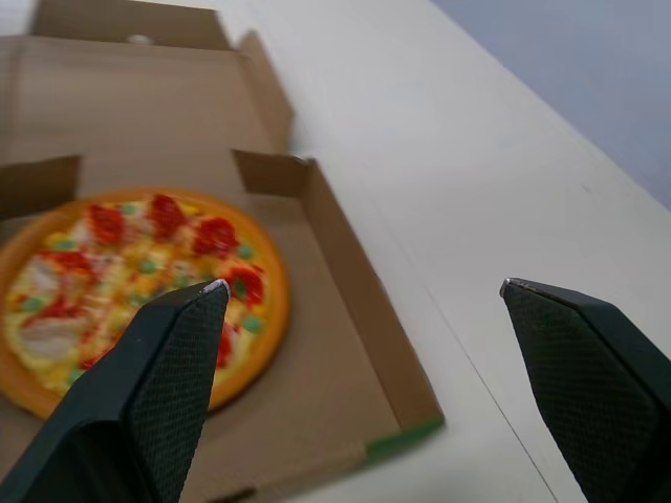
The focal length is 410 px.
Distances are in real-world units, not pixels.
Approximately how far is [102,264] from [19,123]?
17.4 cm

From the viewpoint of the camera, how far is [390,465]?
22.9cm

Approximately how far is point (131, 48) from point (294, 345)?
36.6cm

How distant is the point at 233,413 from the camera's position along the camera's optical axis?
0.231m

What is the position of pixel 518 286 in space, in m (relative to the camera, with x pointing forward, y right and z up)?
(0.098, 0.043, -0.008)

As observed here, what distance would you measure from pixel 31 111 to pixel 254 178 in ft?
0.621

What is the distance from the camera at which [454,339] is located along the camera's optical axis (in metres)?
0.296

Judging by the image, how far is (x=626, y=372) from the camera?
0.204ft

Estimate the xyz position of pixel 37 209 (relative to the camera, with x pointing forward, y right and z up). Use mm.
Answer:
(273, -200, 29)

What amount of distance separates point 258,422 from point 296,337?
0.195 feet

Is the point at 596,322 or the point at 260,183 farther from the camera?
the point at 260,183

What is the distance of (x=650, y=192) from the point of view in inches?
20.57

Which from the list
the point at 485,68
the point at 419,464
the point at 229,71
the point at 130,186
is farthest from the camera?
the point at 485,68

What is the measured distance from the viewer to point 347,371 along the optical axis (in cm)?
26.4

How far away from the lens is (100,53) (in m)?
0.406

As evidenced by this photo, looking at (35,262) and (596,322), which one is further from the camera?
(35,262)

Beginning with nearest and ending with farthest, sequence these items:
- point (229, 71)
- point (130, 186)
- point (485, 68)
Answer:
point (130, 186)
point (229, 71)
point (485, 68)

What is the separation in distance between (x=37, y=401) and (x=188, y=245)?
11.1cm

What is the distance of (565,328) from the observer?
7.7cm

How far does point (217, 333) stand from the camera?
9.6 cm

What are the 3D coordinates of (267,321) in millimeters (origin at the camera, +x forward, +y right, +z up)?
(248, -42, -41)

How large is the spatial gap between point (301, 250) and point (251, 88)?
0.212 meters

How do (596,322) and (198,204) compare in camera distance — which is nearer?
(596,322)
